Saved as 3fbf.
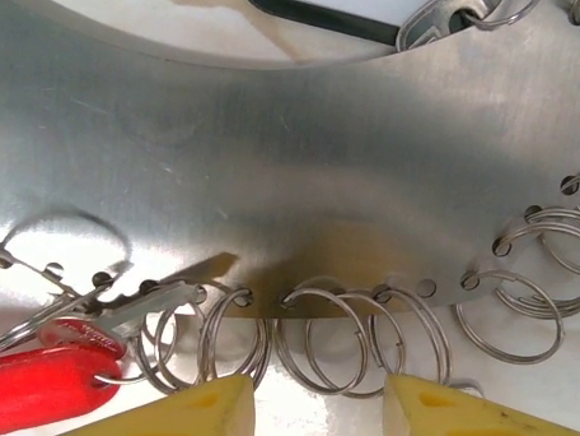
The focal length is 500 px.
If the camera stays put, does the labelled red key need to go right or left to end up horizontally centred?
right

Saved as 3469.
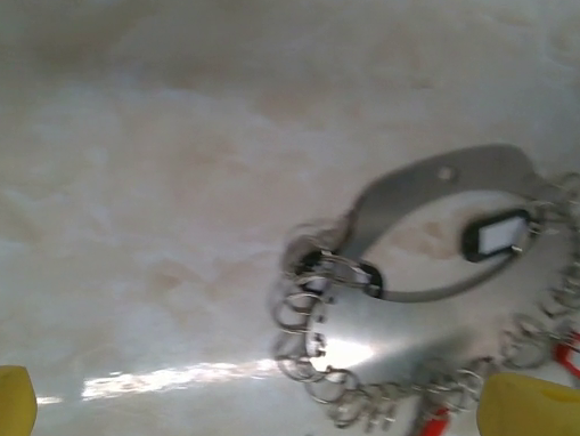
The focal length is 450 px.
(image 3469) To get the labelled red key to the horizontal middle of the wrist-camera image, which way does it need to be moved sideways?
left

